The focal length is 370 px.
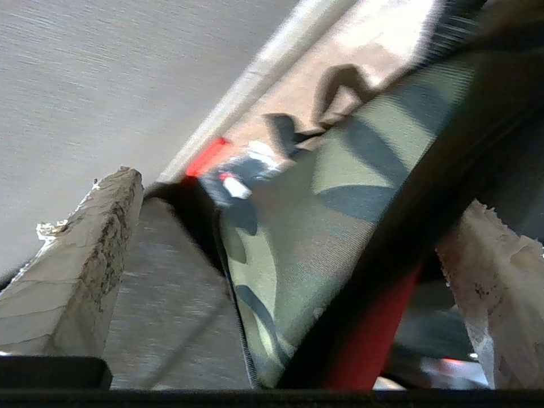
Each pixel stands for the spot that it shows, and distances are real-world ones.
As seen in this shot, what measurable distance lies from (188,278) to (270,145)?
0.293 m

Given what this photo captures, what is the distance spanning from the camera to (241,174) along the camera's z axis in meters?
0.618

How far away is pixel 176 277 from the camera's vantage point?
0.650 m

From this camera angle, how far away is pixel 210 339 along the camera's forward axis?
2.223 feet

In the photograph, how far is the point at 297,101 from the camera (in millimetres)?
460

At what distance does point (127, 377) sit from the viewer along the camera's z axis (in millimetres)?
573

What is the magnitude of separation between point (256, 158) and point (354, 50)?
246mm

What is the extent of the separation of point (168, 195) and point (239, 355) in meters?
0.335

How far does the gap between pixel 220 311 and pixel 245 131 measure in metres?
0.355

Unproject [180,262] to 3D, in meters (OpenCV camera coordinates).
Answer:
(-0.168, 0.107, 0.659)

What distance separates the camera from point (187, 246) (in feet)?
2.223

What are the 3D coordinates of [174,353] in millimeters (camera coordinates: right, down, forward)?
(-169, 258, 618)

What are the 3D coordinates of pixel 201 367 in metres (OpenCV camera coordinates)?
(-0.129, 0.298, 0.655)

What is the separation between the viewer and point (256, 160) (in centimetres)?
57.7

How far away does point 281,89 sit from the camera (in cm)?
46.4

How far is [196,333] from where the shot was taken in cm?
65.6
